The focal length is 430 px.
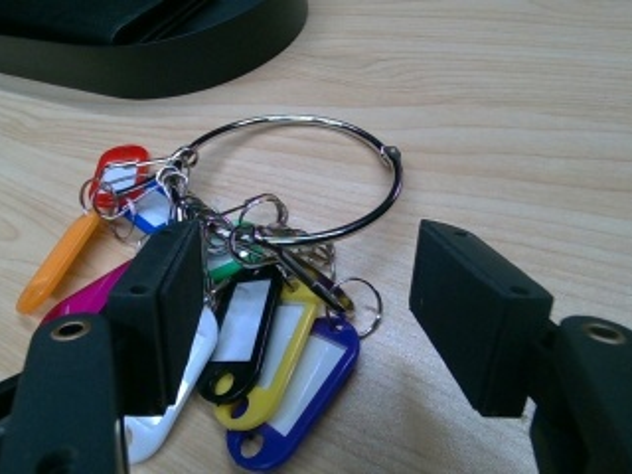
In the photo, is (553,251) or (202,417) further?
(553,251)

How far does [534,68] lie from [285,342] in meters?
0.170

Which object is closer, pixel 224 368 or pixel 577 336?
pixel 577 336

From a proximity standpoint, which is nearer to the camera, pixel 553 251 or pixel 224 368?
pixel 224 368

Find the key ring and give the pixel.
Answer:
(301, 178)

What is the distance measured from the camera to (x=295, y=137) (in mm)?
188

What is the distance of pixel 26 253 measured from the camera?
0.528 feet

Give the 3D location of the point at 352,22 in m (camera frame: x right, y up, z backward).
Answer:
(0.020, 0.121, -0.246)

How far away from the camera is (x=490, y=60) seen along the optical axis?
0.687ft

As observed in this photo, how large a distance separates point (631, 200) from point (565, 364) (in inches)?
4.35

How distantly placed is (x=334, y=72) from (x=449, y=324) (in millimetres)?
163

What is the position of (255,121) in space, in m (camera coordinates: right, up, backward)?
(-0.028, 0.052, -0.193)

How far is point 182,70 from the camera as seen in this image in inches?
8.18

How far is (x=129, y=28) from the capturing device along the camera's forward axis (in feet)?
0.765

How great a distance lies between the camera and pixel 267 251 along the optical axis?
12.6cm

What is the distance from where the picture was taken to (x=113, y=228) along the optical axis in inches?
6.39

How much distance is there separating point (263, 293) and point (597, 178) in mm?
122

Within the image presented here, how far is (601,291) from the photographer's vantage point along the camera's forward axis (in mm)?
132
